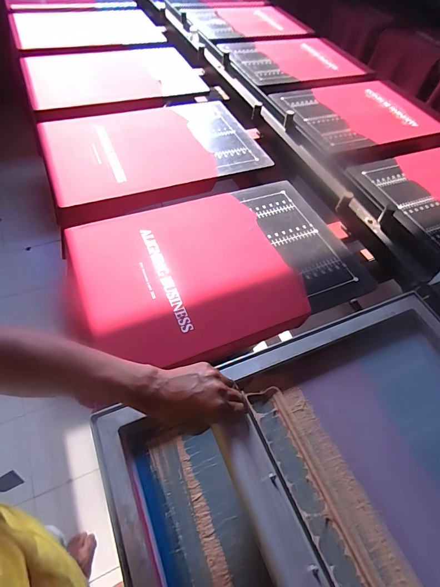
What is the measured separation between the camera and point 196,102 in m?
1.100

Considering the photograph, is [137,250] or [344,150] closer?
[137,250]

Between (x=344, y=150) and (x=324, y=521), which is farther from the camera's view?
(x=344, y=150)

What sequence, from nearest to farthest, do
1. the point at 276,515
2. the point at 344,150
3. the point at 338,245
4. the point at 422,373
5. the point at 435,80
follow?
1. the point at 276,515
2. the point at 422,373
3. the point at 338,245
4. the point at 344,150
5. the point at 435,80

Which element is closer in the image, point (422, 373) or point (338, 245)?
point (422, 373)

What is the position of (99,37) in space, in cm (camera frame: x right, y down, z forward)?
(-53.3, -112.9, 144.7)

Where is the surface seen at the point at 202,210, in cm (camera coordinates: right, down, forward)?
(-4.3, -20.6, 81.4)

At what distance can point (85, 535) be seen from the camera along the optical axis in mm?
1025

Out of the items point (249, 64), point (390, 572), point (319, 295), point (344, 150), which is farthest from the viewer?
point (249, 64)

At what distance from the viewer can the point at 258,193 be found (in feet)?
2.830

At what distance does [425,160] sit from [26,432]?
162.1cm

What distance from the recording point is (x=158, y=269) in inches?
27.17

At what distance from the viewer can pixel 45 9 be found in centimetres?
133.9

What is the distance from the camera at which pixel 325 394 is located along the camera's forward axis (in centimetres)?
57.5

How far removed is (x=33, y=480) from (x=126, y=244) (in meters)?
0.929

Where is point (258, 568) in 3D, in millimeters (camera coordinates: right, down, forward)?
(50, 357, 425)

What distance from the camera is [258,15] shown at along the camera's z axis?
1516mm

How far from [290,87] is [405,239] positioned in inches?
30.68

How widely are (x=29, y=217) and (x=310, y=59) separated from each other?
150.9cm

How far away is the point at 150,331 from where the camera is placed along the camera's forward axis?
0.613 metres

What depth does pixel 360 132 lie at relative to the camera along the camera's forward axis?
108.8 cm

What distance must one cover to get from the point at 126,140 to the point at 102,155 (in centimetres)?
13.8

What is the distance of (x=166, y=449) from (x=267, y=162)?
780mm
